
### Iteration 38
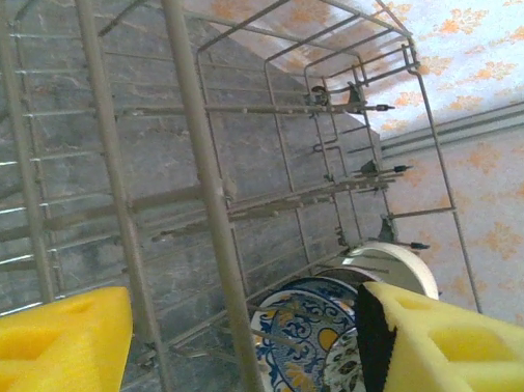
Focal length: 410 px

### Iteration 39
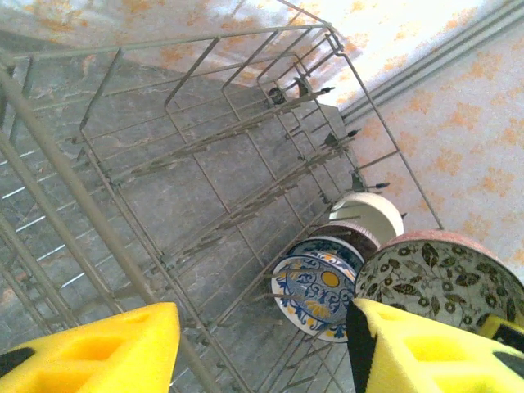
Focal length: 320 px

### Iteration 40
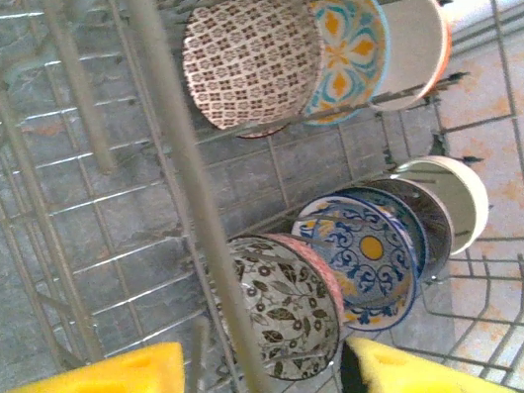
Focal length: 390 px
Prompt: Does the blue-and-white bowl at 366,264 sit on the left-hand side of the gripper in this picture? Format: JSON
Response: {"value": false}

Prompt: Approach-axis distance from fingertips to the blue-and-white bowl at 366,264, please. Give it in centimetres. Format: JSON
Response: {"value_cm": 22.5}

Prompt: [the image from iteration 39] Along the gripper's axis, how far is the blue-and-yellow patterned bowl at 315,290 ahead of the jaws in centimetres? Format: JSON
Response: {"value_cm": 25.9}

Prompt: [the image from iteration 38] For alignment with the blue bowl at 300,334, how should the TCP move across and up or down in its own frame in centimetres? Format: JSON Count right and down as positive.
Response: {"right_cm": 5.5, "down_cm": 24.7}

